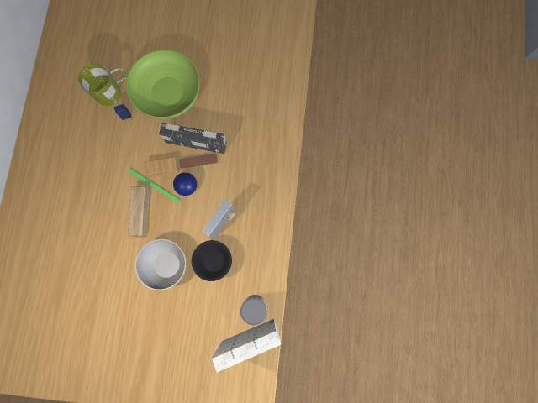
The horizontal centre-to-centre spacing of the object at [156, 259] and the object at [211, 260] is 13 centimeters.
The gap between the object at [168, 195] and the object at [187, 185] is 2 centimeters.
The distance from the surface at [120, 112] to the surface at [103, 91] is 7 centimeters.
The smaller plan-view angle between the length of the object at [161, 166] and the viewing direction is 77 deg.
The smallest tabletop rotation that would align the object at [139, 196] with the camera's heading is 2 deg.
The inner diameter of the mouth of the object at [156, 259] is 13 centimeters.
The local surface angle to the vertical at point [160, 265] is 90 deg.
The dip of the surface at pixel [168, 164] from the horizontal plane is 0 deg.
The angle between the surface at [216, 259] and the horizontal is 0 deg.
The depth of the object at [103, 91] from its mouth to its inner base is 10 centimeters.
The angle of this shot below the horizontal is 80 deg.
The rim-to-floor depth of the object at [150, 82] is 5 centimeters.
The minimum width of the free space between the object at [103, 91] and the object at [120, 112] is 4 centimeters.
